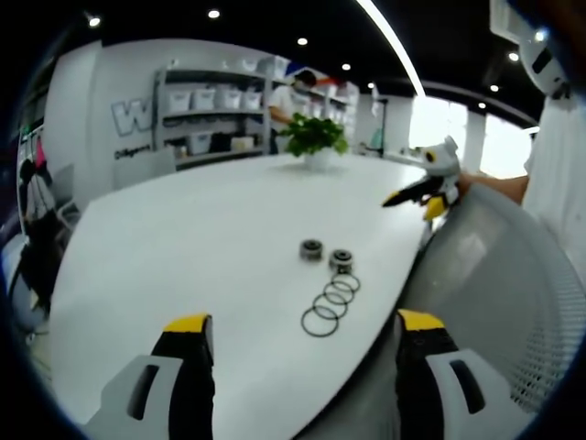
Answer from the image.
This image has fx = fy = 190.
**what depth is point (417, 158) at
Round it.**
Around 132in.

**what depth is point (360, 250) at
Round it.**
Around 14in.

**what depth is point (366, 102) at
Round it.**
Around 168in.

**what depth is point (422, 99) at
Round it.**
Around 136in.

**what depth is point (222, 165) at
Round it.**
Around 43in.

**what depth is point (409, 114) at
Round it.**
Around 152in.

